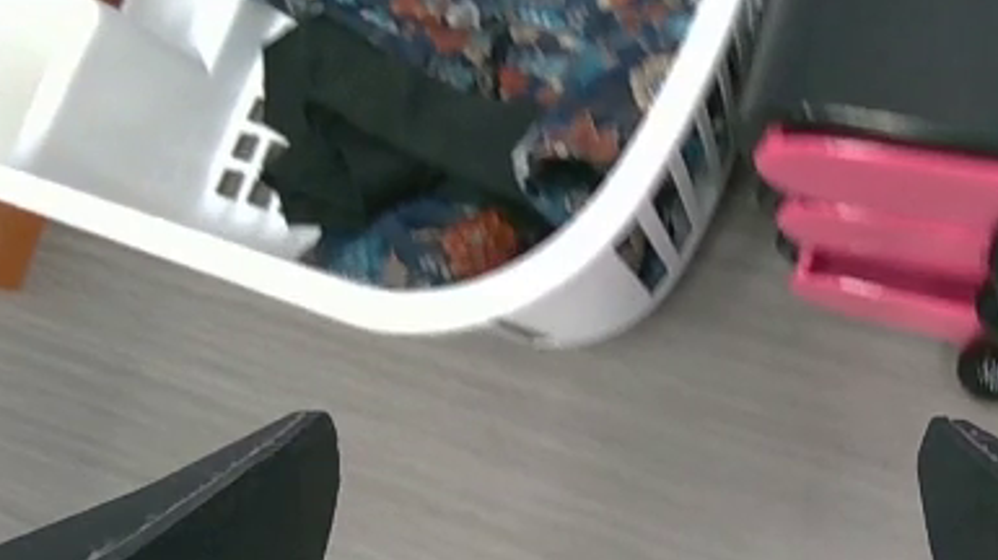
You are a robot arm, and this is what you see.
Suppose you stand behind the camera facing the same way. Which shoulder, left or right, is the white basket near 94,115 farther from? right
If the white basket near 94,115 were pushed sideways toward the image's nearest edge, would it go right or left? left
